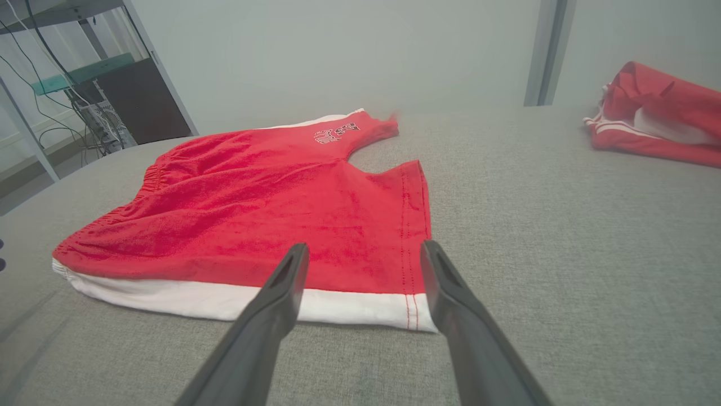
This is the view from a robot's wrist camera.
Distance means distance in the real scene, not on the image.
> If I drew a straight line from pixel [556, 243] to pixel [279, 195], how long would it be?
23.0 cm.
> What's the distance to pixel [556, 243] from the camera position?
18.3 cm.
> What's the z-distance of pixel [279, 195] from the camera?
27.0 cm.
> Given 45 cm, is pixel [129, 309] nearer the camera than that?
Yes.
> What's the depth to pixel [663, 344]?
13.3 cm.
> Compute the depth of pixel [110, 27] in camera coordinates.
131.9 cm.
